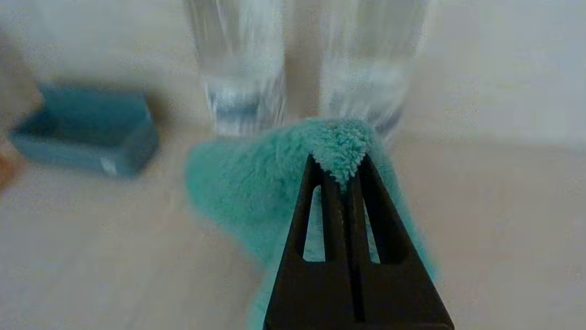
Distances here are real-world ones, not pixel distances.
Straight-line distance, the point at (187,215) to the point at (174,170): 0.059 metres.
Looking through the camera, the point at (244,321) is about 0.255 metres away.
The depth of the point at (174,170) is 0.361 metres.
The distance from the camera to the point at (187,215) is 0.324 metres.
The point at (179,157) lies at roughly 0.370 metres from the camera.
